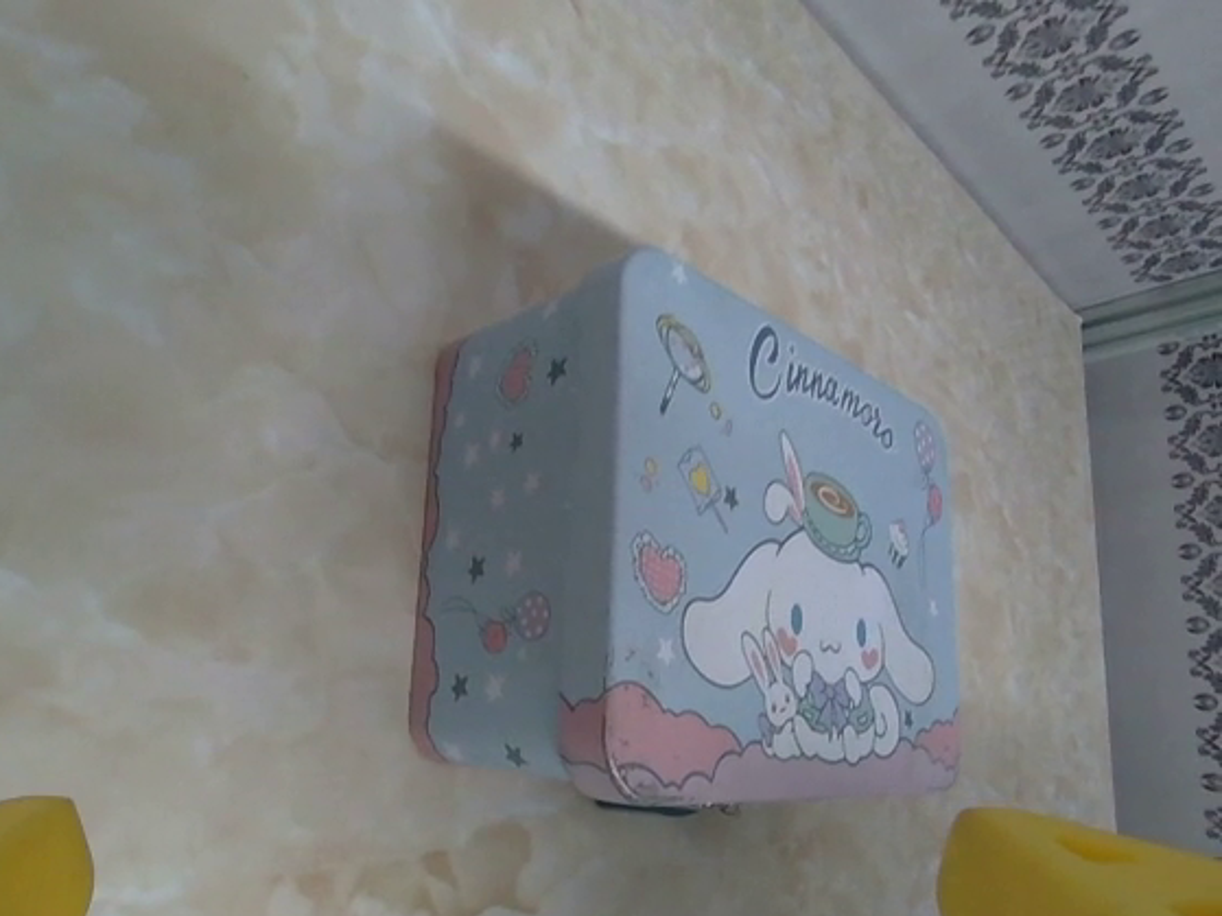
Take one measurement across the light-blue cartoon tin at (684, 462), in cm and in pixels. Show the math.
Actual size ~ 12.7 cm
Edges: (684, 267), (684, 807)
Apparent size = 807 - 267 = 540 px
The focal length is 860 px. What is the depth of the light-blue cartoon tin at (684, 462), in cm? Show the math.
Distance = focal length * actual size / apparent size = 860 * 12.7 / 540 = 20.2 cm
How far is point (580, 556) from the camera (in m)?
0.190
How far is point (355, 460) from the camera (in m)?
0.231
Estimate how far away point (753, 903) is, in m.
0.321
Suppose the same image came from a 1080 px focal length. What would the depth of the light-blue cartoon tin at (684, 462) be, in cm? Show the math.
Distance = focal length * actual size / apparent size = 1080 * 12.7 / 540 = 25.4 cm
